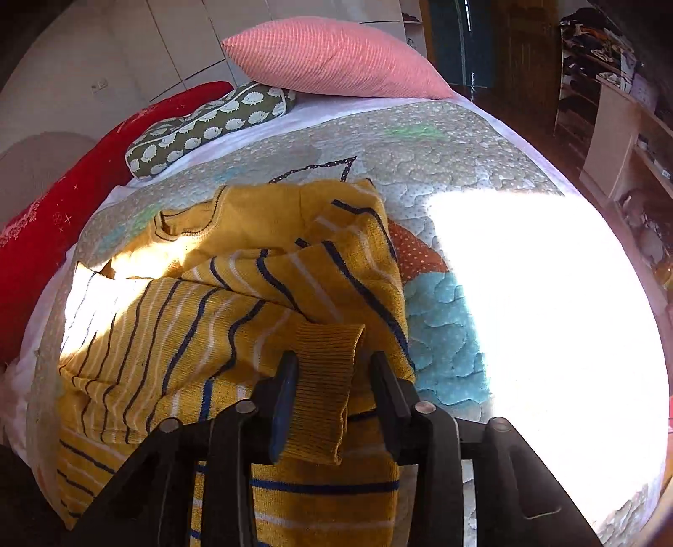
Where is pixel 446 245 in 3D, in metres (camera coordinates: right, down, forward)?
(0.084, -0.032, 0.173)

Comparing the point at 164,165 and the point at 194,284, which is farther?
the point at 164,165

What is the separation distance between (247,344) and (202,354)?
3.4cm

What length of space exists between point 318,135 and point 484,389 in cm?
36.5

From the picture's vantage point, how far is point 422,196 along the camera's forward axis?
0.668 feet

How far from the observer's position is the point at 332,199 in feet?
0.634

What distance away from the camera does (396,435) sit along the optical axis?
0.231ft

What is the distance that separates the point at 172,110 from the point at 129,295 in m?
0.859

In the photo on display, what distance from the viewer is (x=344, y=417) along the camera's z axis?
101 mm

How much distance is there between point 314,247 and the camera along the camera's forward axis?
0.159 m

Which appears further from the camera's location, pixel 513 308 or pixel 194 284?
pixel 194 284

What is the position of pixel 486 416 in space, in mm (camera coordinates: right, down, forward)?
(84, 69, 111)

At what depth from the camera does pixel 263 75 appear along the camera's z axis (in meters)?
0.304

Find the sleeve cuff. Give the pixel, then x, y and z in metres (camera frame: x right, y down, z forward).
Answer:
(324, 379), at (-0.003, 0.040, 0.112)

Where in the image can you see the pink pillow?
(332, 59)

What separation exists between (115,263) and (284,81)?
0.382 m

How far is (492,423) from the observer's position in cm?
6.5

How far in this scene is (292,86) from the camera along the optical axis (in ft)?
1.141

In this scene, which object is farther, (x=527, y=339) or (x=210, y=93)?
(x=210, y=93)
